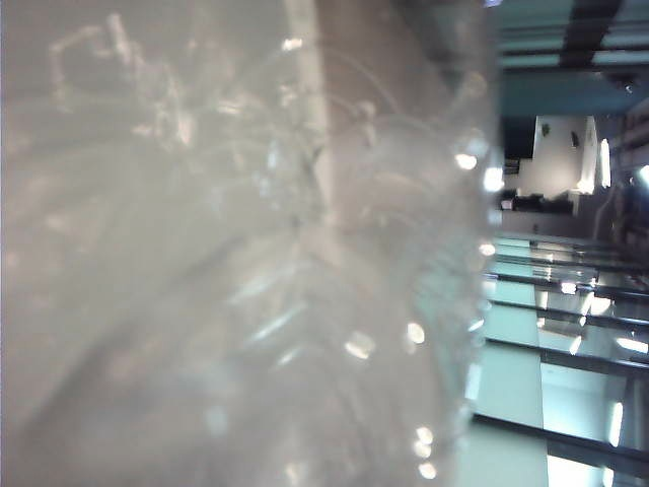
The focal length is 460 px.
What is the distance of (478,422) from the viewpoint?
1.985m

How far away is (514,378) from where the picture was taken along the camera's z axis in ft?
7.989

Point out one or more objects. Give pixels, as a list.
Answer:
- clear bottle (253, 253)

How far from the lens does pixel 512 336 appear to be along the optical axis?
3.091 meters

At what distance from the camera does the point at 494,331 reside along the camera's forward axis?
3176 millimetres

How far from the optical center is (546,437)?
188.6 centimetres
